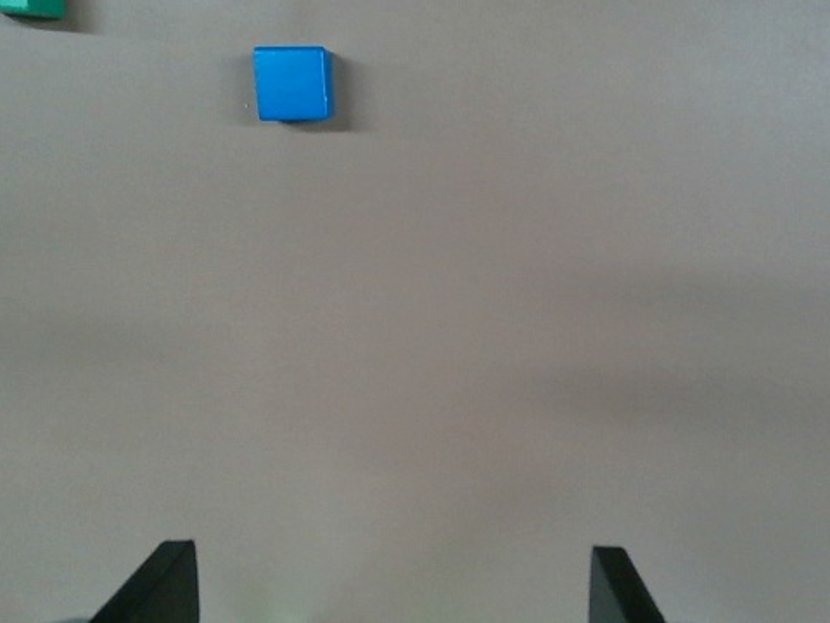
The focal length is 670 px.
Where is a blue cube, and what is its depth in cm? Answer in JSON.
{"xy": [293, 73], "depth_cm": 46.7}
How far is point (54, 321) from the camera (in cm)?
57.0
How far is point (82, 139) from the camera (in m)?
0.52
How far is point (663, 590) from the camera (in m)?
0.69
